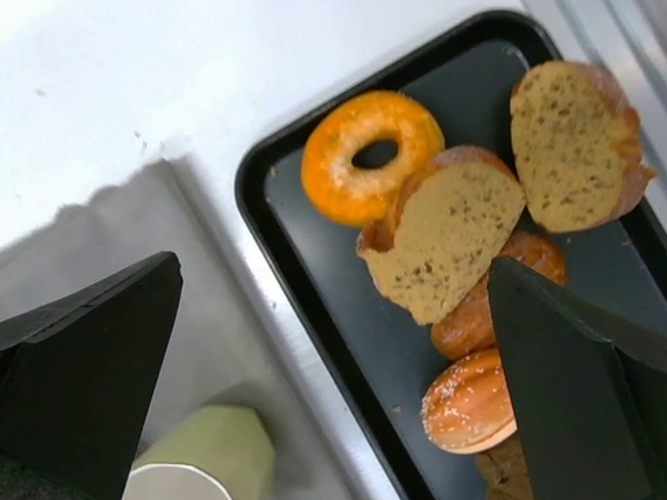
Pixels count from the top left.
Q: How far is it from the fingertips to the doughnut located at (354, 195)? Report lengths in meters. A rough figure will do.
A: Estimated at 0.21 m.
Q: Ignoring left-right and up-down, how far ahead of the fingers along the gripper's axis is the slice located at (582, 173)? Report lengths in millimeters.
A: 151 mm.
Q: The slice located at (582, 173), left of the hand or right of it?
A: For the slice located at (582, 173), it's right.
